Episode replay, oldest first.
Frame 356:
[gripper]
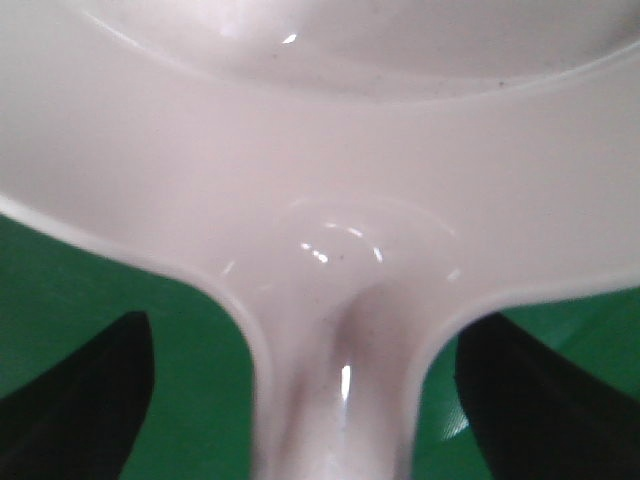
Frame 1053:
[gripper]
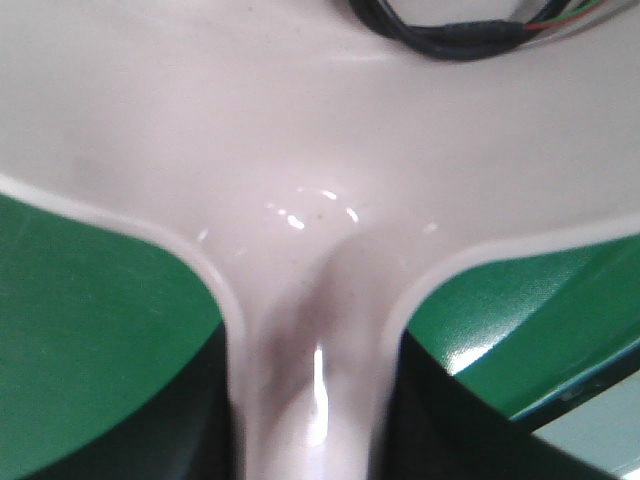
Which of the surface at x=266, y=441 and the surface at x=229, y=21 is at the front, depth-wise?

The surface at x=266, y=441

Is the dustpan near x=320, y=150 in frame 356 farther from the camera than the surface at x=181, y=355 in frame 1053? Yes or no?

No

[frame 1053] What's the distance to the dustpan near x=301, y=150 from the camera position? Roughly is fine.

Approximately 5 in

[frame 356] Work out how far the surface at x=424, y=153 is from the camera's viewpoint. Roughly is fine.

Approximately 5 in

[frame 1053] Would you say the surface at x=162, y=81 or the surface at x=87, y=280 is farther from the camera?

The surface at x=87, y=280

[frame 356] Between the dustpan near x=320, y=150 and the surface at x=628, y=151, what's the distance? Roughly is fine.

Approximately 3 in

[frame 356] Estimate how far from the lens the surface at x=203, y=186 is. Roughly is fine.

Approximately 4 in

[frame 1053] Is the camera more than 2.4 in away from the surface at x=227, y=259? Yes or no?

Yes

